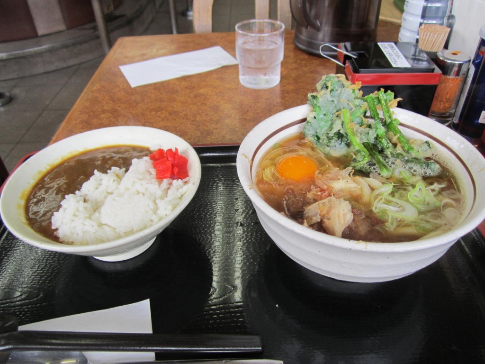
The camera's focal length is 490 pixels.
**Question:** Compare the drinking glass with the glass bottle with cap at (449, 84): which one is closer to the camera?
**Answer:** The glass bottle with cap.

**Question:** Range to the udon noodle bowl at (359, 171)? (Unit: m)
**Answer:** ~0.424 m.

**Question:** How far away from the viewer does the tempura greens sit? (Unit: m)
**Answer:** ~0.426 m.

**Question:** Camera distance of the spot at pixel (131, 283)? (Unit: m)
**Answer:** ~0.393 m.

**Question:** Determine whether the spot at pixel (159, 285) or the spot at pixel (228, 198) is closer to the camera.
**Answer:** The spot at pixel (159, 285).

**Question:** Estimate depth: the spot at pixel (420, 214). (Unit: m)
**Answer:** ~0.390 m.

